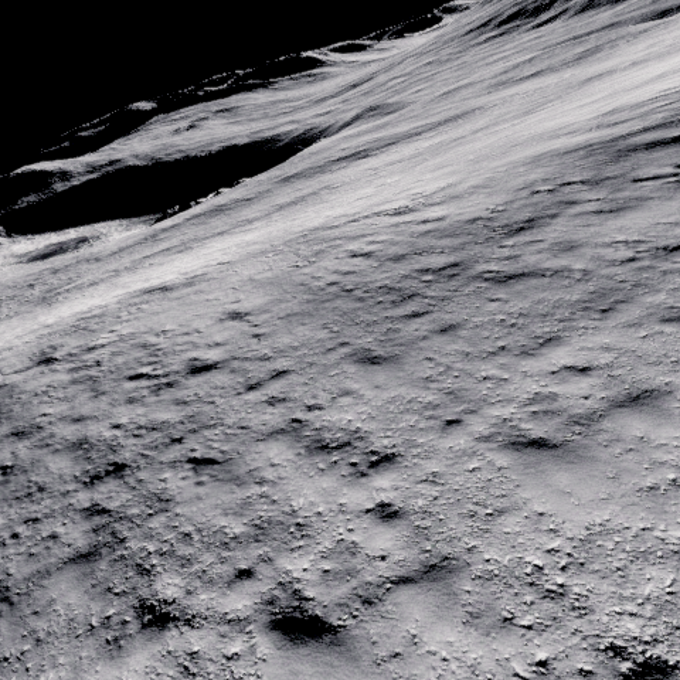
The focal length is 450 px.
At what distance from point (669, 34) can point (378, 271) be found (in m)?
56.7

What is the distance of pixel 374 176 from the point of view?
3658cm

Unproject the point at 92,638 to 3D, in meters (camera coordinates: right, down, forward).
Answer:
(-3.55, 4.27, 6.06)

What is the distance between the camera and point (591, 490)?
5.88 metres

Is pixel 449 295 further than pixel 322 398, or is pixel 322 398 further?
pixel 449 295

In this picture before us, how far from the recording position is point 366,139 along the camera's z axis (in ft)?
200

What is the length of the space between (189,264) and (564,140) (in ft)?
67.4

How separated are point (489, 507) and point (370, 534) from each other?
167 centimetres

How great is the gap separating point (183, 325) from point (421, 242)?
8498mm

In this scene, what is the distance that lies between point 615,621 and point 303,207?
111ft

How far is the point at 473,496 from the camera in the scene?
6.33m

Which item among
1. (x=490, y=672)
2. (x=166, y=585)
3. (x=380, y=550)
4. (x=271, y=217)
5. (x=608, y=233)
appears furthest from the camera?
(x=271, y=217)

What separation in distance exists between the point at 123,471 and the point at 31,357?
11632 millimetres

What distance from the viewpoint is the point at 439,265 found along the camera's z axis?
43.7ft

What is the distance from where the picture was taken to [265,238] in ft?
85.1

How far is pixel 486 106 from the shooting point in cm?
5166

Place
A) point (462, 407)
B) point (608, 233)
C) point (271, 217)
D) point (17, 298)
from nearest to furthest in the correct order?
point (462, 407) → point (608, 233) → point (271, 217) → point (17, 298)

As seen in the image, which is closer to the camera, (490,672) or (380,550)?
(490,672)

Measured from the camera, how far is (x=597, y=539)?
17.4 feet

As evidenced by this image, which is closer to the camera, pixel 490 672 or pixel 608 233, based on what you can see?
pixel 490 672

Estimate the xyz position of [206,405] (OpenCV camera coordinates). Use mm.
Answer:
(-3175, 1567, 10477)

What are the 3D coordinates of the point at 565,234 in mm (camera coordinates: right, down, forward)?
(5969, -2763, 12559)

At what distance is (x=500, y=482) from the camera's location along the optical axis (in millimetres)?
6405
